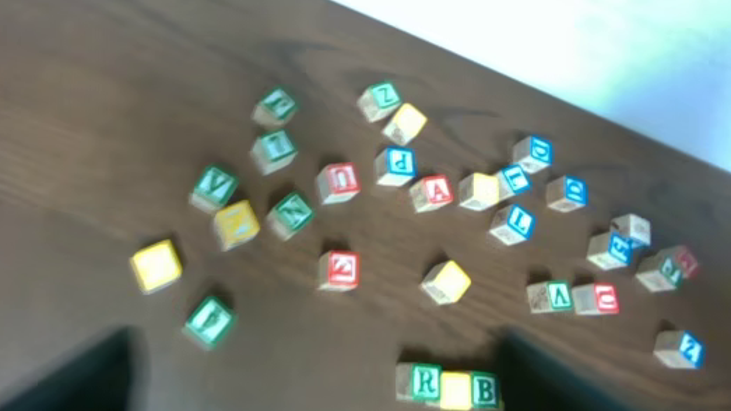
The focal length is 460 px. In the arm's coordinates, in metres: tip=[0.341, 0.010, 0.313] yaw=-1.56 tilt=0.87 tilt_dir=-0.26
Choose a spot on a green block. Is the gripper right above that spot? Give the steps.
Green block: at (208, 325)
Where the gripper would land: (190, 361)
Offset right in the picture: about 0.009 m
Offset up in the picture: about 0.028 m
Picture right, in the arm's axes = (cos(yaw), sin(yaw)) = (cos(-1.56), sin(-1.56)) = (0.011, -1.000)
Picture up, in the arm's axes = (-sin(yaw), cos(yaw)) = (1.000, 0.011)
Move = offset right * picture right + offset up * picture up = 0.009 * (0.011, -1.000) + 0.028 * (1.000, 0.011) = (0.028, -0.009) m
Goal = tip + move = (0.341, 0.010) + (0.028, -0.009) = (0.369, 0.001) m
Distance to move = sqrt(0.028^2 + (-0.009)^2) = 0.029 m
Lined up (within 0.02 m)? 0.029 >= 0.02, so no
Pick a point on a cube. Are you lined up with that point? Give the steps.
Cube: at (155, 262)
Where the gripper would land: (190, 361)
Offset right in the picture: about -0.038 m
Offset up in the picture: about 0.075 m
Picture right, in the arm's axes = (cos(yaw), sin(yaw)) = (cos(-1.56), sin(-1.56)) = (0.011, -1.000)
Picture up, in the arm's axes = (-sin(yaw), cos(yaw)) = (1.000, 0.011)
Move = offset right * picture right + offset up * picture up = -0.038 * (0.011, -1.000) + 0.075 * (1.000, 0.011) = (0.075, 0.039) m
Goal = tip + move = (0.341, 0.010) + (0.075, 0.039) = (0.416, 0.049) m
Distance to move = sqrt(0.075^2 + 0.039^2) = 0.085 m
Lined up (within 0.02 m)? 0.085 >= 0.02, so no
